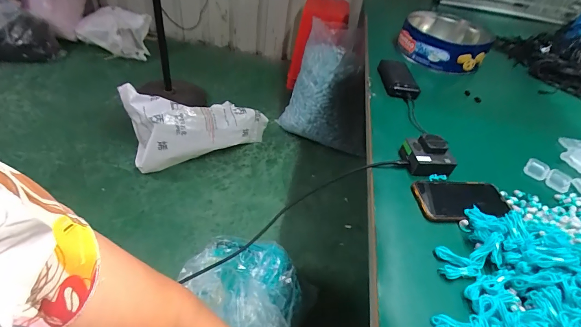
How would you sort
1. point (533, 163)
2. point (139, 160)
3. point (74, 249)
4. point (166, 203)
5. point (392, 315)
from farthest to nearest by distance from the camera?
point (139, 160), point (166, 203), point (533, 163), point (392, 315), point (74, 249)

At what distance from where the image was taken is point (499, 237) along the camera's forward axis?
43.9cm

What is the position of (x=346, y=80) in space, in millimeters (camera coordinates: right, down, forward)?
(273, -407, 1492)

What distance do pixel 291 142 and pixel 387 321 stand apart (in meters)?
1.566

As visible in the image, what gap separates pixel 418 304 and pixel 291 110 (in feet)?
5.230

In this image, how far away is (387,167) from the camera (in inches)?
22.41

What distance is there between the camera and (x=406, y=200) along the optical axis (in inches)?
20.26

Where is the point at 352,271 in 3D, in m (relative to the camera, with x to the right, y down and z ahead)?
(0.249, 0.437, 1.232)

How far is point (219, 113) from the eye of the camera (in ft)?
5.253

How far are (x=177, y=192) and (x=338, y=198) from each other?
76.9cm

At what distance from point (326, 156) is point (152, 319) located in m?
1.577

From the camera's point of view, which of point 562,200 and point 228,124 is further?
point 228,124

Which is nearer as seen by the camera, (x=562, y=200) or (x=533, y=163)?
(x=562, y=200)

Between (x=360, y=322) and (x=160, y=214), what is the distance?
93.6 centimetres

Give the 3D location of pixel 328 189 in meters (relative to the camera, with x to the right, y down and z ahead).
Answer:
(0.193, 0.132, 1.535)

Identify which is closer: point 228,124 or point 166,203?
point 166,203

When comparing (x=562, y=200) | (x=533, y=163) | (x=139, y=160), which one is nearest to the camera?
(x=562, y=200)

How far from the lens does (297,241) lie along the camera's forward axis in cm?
133.6

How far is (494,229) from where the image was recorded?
0.453 m

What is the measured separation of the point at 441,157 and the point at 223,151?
1368 mm

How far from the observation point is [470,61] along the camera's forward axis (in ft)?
2.846

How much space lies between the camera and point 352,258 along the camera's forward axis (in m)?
1.266

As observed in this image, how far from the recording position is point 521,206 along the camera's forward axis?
0.524m
